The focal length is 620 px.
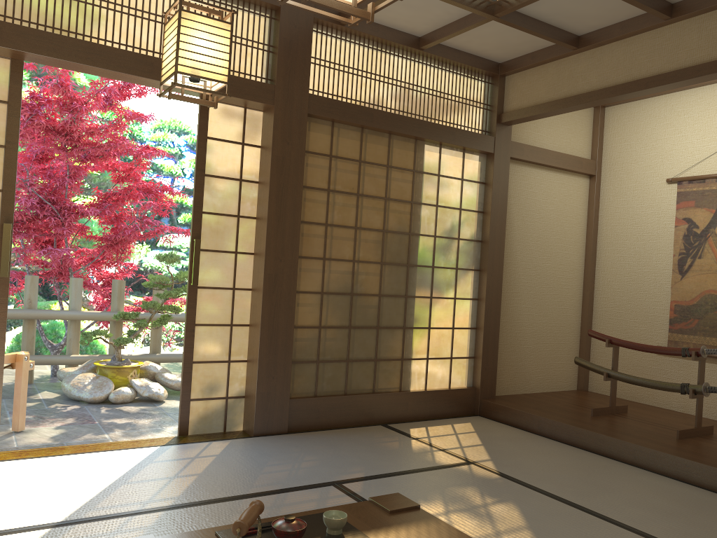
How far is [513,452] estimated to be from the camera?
416cm

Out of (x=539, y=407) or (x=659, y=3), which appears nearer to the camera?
(x=659, y=3)

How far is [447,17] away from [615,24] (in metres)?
1.17

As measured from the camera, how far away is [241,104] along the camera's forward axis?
4.19 metres

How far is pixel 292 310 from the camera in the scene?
4.29 metres

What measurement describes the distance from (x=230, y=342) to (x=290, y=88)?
1.78m

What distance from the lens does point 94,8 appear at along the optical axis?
365 cm

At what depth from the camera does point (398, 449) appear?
13.3 ft

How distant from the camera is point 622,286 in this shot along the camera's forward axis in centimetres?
578

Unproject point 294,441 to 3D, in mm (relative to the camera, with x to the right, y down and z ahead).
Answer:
(-421, 1135, 4082)

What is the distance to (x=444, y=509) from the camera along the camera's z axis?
3051 millimetres

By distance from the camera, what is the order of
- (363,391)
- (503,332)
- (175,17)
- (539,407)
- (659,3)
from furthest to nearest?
(503,332) → (539,407) → (363,391) → (659,3) → (175,17)

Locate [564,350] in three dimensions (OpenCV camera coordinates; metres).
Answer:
(1.97, 0.78, 5.94)

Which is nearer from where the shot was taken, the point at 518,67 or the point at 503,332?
the point at 518,67

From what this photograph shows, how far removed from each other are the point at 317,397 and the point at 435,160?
2111 mm

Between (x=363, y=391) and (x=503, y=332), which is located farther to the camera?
(x=503, y=332)

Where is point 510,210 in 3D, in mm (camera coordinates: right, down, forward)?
(1349, -518, 5501)

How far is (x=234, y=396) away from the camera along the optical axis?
4293mm

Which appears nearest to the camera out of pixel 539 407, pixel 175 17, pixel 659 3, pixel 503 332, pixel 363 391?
pixel 175 17

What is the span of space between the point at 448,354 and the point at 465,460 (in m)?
1.38

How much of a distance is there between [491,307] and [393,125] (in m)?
1.76

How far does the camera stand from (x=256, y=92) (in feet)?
13.5

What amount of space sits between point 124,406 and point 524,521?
140 inches
